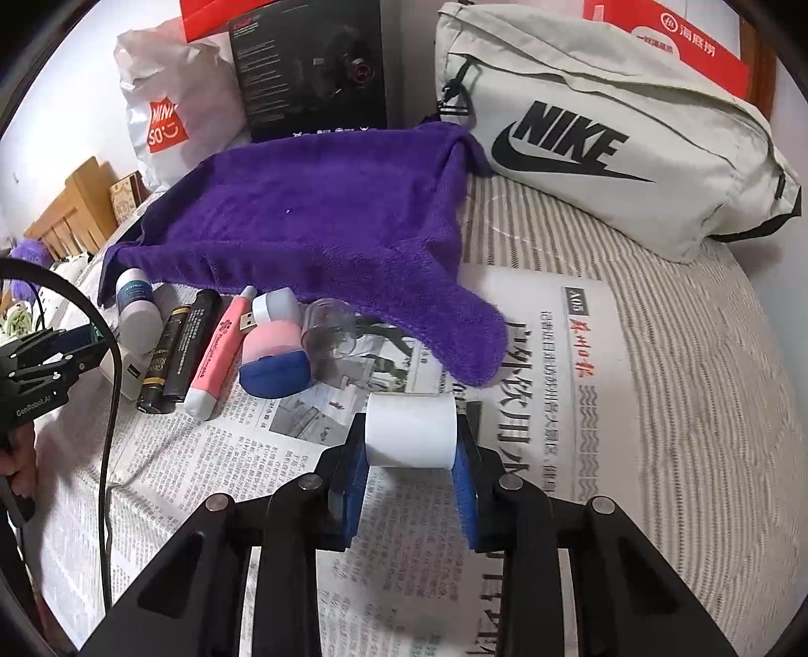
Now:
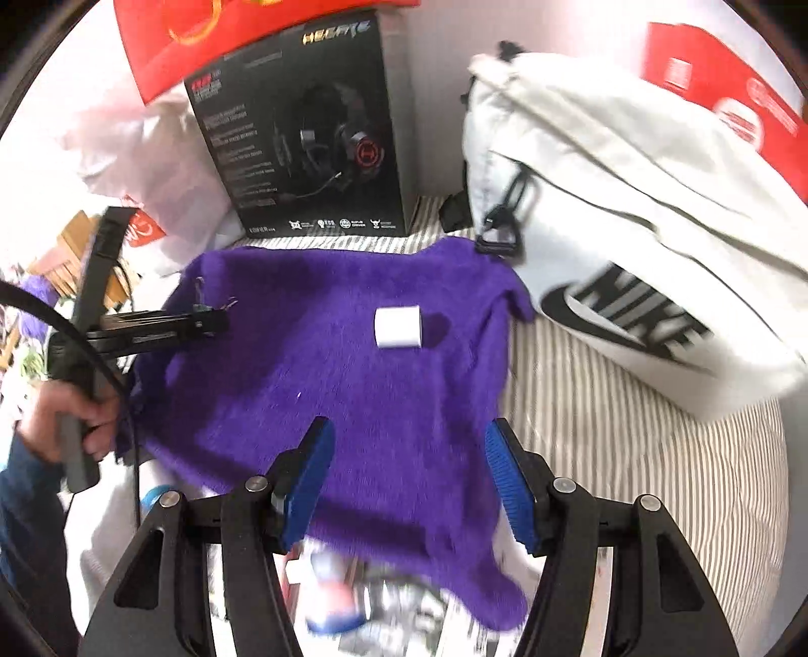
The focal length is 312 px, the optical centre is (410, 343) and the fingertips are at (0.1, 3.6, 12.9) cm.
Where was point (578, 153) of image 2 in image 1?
[509, 50]
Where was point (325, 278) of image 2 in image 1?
[322, 151]
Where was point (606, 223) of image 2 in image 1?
[530, 83]
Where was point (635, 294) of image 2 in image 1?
[560, 122]
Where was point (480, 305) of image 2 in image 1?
[442, 150]
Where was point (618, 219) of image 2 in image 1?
[539, 81]
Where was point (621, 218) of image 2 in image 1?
[541, 80]
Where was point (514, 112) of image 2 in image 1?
[464, 30]
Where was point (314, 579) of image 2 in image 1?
[266, 313]
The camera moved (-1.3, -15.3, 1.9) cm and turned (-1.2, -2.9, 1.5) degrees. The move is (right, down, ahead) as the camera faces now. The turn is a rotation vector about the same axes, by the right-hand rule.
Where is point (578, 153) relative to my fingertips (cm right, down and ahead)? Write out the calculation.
Same point in image 1: (509, 50)
Lens distortion: too large to triangulate
Estimated depth: about 14.5 cm
Right of the camera: about 10.4 cm
Down from the camera: about -11.7 cm
From the fingertips = (right, down, depth) - fingertips = (10.4, -11.7, 14.5) - (0.1, 3.6, 12.9) = (10.3, -15.3, 1.6) cm
Between the fingers? no
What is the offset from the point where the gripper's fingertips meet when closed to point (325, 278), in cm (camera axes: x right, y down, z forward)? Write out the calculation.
Same point in image 1: (322, 151)
Lens distortion: too large to triangulate
Estimated depth: about 26.3 cm
Right of the camera: about -7.4 cm
Down from the camera: about -5.8 cm
From the fingertips = (right, down, depth) - fingertips = (-7.4, -5.8, 26.3) - (0.1, 3.6, 12.9) = (-7.5, -9.4, 13.4) cm
Between the fingers? no
